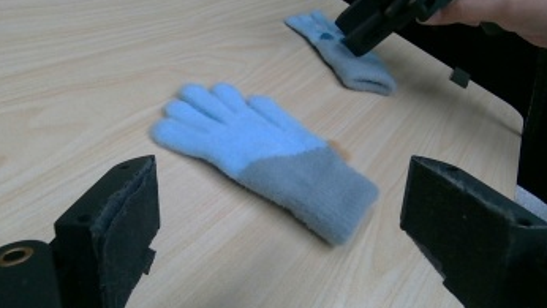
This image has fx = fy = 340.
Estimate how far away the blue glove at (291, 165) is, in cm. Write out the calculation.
Physical size ~ 12.9 cm
Edge pixels: (177, 99), (366, 209)
Size in pixels = sqrt((366 - 177)**2 + (209 - 99)**2) = 219 px
Distance = focal length * physical size / size in pixels = 340 * 12.9 / 219 = 20.0 cm
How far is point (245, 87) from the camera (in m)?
0.256
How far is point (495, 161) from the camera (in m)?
0.302
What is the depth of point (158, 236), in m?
0.155
